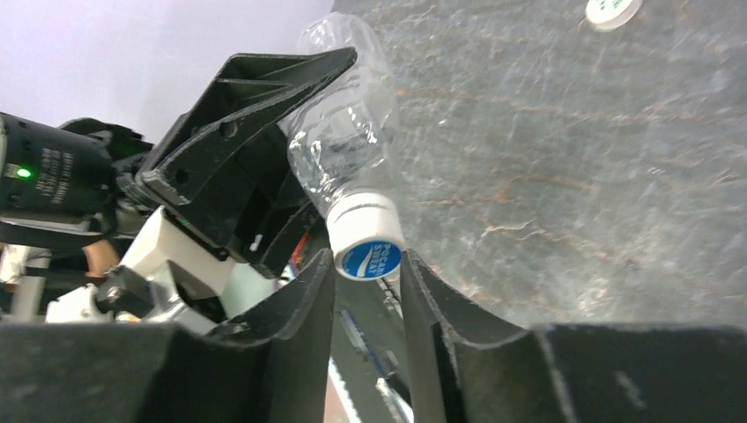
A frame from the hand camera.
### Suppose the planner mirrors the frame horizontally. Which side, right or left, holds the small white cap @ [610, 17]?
left

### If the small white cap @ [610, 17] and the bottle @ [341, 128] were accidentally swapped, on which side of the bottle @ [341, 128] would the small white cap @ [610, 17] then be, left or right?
left

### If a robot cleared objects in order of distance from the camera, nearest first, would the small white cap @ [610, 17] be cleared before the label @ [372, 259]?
no

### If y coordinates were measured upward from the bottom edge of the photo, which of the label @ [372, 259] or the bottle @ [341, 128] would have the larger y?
the bottle

